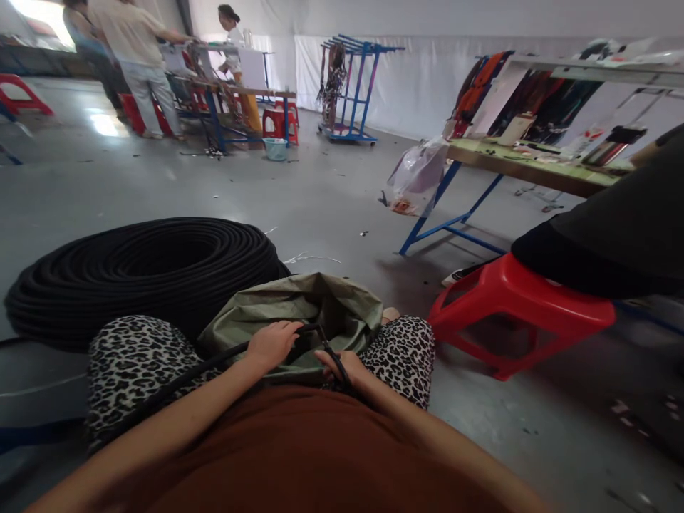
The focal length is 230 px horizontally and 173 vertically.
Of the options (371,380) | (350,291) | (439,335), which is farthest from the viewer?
(439,335)

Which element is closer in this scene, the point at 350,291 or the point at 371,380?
the point at 371,380

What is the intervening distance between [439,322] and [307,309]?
1.701 ft

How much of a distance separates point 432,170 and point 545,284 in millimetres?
717

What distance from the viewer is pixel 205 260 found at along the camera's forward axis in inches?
31.01

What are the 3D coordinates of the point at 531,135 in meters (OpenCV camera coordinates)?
(2.683, -2.278, 3.138)

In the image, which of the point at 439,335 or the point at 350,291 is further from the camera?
the point at 439,335

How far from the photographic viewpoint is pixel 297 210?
173.3 cm

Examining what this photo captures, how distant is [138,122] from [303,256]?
124.50 inches

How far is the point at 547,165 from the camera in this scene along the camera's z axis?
0.791 m

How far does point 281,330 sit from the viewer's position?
0.427m

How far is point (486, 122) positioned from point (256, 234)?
1327mm

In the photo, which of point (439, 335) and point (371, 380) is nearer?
point (371, 380)

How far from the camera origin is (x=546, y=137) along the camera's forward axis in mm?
3250

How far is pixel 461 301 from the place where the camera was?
799 millimetres

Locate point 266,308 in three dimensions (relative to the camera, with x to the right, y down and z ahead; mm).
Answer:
(-240, 217, 716)

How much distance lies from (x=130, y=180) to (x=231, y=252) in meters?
1.937

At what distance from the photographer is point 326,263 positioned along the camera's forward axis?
4.180ft

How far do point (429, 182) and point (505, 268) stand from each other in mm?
602

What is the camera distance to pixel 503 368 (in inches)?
32.01

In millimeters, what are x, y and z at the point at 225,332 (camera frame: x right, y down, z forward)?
(-325, 281, 634)

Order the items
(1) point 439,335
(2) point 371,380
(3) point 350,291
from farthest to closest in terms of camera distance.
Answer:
(1) point 439,335 → (3) point 350,291 → (2) point 371,380

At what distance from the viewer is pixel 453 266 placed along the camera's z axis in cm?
140.7
